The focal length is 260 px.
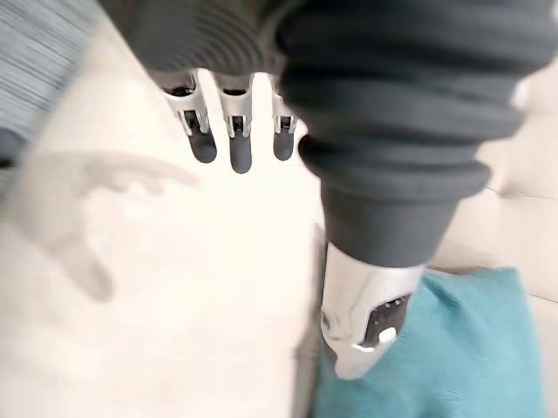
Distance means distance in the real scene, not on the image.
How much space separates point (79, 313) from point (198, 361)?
9.6cm

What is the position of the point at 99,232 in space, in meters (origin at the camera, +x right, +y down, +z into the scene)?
(-0.121, 0.011, 0.174)

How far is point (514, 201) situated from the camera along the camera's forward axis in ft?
1.815

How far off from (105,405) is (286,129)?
21.2 centimetres

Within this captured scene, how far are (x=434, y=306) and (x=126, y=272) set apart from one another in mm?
286

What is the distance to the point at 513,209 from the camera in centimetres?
54.9

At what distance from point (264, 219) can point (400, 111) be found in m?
0.218

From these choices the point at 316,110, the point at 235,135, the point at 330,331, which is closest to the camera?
the point at 316,110

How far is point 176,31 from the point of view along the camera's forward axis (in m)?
0.064

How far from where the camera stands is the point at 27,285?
6.35 inches

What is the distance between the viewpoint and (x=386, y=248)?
59 mm

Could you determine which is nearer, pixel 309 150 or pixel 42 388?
pixel 309 150

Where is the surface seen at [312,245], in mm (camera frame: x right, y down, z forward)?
(32, 35, 310)

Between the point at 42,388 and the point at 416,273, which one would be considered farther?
the point at 42,388

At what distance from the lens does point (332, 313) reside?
8.0 centimetres

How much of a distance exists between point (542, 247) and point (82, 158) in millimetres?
731

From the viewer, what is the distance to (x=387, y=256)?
0.197ft

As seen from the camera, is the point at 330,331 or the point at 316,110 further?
the point at 330,331

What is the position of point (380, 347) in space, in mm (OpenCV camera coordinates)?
(29, 41, 81)

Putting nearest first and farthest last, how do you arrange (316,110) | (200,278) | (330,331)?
(316,110) < (330,331) < (200,278)

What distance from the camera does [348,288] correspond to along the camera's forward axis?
0.070m

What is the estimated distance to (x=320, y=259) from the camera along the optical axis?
32.2 centimetres
